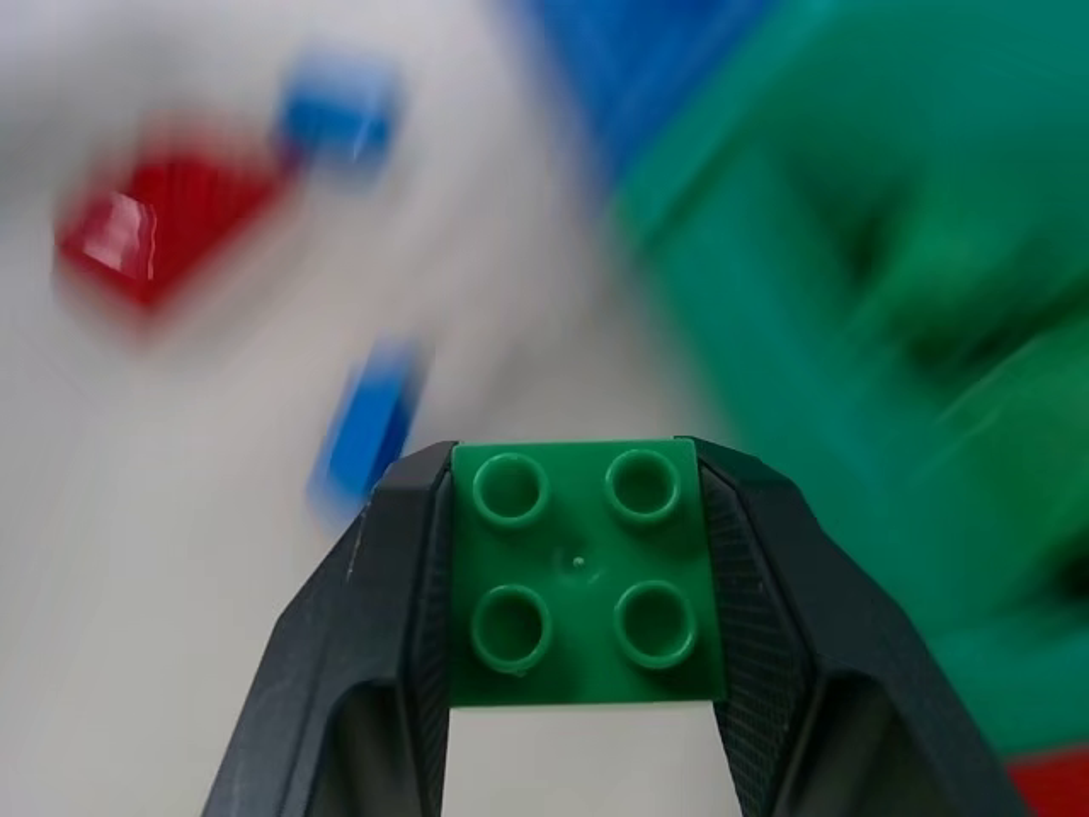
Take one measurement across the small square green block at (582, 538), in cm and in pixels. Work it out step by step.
True size ≈ 3.1 cm
Opposite edges: (580, 443), (586, 702)
Apparent size = √((586 − 580)² + (702 − 443)²) = 259 px
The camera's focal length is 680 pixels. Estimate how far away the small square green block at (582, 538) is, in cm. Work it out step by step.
Distance = focal length × true size ÷ apparent size = 680 × 3.1 ÷ 259 = 8.1 cm
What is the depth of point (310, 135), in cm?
19.3
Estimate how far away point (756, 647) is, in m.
0.07
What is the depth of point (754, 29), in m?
0.12
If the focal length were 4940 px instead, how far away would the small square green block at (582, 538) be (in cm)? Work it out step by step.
Distance = focal length × true size ÷ apparent size = 4940 × 3.1 ÷ 259 = 59.1 cm
